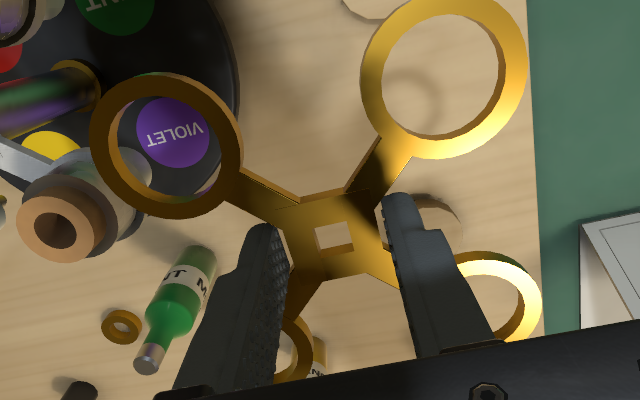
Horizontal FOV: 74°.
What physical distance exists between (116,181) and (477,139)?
0.116 metres

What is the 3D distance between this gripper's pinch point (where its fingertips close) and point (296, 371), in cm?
6.4

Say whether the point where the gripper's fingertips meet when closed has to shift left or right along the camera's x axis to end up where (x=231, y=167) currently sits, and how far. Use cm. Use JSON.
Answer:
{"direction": "left", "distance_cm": 3.3}

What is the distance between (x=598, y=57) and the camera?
0.279 meters

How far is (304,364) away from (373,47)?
0.404ft

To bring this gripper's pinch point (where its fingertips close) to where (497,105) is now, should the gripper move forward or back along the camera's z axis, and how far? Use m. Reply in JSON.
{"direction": "back", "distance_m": 0.026}

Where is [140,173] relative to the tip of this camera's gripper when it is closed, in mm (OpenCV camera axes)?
(-91, -24, 53)

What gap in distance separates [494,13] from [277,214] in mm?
88

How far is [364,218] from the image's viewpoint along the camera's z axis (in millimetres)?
143

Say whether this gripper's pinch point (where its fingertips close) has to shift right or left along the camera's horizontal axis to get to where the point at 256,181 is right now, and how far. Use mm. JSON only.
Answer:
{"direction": "left", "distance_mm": 26}

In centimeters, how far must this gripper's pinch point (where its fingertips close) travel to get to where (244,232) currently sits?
18.9

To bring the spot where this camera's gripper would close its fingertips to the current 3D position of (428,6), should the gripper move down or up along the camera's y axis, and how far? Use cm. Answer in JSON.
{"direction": "up", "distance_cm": 6.4}

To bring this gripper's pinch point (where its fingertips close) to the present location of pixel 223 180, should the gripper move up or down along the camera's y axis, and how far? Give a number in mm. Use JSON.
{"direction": "up", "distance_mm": 18}

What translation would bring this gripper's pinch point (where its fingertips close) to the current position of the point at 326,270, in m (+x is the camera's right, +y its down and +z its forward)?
(-0.002, 0.014, 0.000)

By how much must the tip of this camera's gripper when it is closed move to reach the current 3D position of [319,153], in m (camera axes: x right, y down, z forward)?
(-0.005, -0.045, 0.149)

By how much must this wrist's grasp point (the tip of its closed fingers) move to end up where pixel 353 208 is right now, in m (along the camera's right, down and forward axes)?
(0.006, -0.009, -0.010)

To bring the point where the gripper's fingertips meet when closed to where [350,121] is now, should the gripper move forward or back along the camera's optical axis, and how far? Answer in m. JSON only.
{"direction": "forward", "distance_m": 0.139}

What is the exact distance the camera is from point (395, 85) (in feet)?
0.920

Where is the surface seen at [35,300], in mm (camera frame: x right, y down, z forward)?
(-242, 86, 362)

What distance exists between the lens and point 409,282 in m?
0.100
